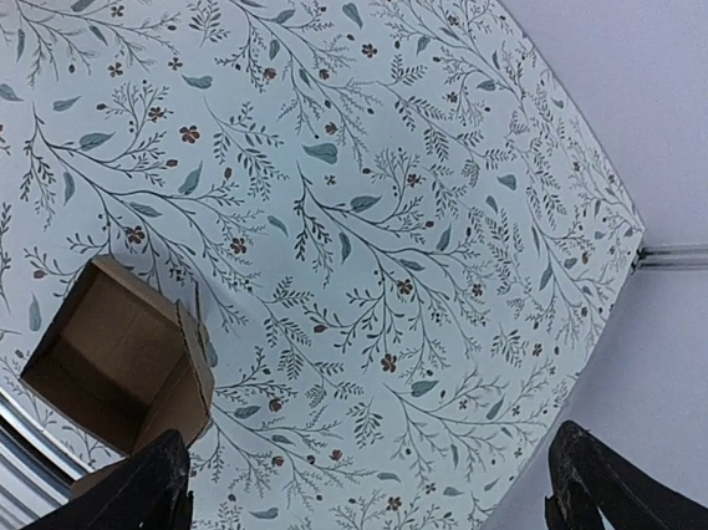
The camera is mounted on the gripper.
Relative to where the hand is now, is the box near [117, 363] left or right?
left

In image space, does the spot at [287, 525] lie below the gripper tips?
yes

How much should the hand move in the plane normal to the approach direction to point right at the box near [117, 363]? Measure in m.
left by 0.202; down by 0.131

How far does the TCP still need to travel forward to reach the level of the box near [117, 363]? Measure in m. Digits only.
0.165

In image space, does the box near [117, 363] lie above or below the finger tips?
above

